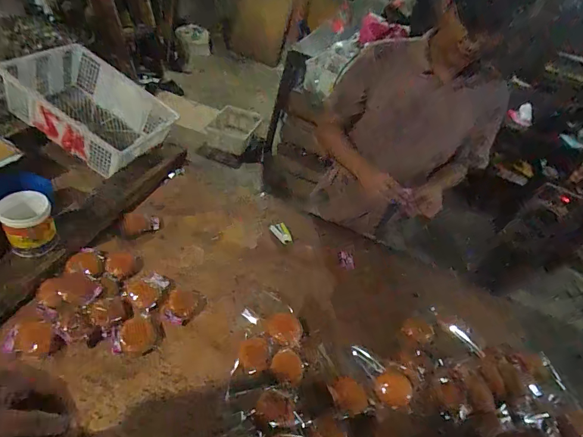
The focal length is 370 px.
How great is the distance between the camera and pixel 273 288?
1113 millimetres

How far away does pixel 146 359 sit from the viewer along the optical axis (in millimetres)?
843

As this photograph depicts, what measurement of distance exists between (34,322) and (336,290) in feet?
2.650

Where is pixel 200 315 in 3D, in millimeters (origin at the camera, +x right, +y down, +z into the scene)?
(-242, 258, 967)

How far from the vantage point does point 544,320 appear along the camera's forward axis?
1248 mm

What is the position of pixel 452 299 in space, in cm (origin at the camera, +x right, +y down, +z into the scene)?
(52.2, 26.7, 125.0)

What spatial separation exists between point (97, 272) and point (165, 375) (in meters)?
0.328

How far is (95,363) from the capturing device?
0.799 m

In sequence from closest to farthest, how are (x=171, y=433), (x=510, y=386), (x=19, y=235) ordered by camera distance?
1. (x=171, y=433)
2. (x=19, y=235)
3. (x=510, y=386)

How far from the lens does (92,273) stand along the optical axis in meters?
0.927

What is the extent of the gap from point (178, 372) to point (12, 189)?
2.016 feet

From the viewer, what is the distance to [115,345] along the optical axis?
0.830 metres

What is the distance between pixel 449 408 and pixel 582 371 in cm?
52.2

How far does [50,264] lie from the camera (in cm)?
92.2

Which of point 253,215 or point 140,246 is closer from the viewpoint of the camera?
point 140,246

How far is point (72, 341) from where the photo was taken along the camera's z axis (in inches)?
32.06

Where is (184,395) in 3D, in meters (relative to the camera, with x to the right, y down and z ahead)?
(-0.239, 0.396, 0.814)

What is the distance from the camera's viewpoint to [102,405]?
2.479 feet

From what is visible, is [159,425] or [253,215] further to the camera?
[253,215]

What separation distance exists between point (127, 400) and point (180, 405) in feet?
0.374

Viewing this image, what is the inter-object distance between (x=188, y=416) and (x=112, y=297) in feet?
1.120

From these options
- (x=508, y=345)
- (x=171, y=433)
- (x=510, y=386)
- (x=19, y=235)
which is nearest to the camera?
(x=171, y=433)

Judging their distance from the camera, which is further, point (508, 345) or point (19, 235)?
point (508, 345)
